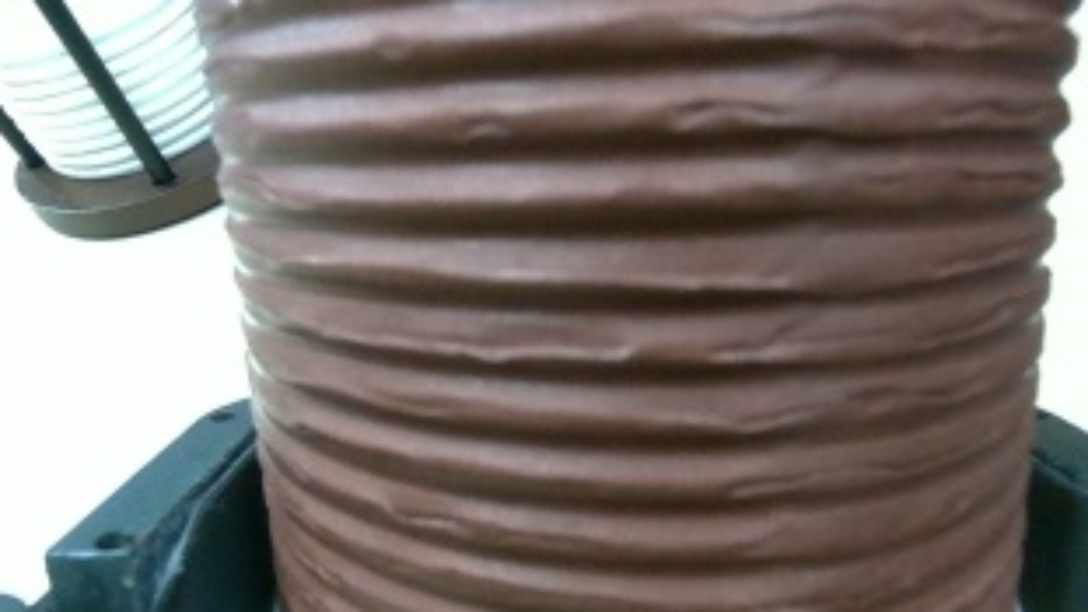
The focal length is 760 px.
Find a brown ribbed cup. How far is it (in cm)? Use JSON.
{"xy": [638, 187], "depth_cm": 4.4}
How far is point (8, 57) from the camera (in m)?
0.220
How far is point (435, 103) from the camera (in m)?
0.046
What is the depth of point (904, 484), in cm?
5.2
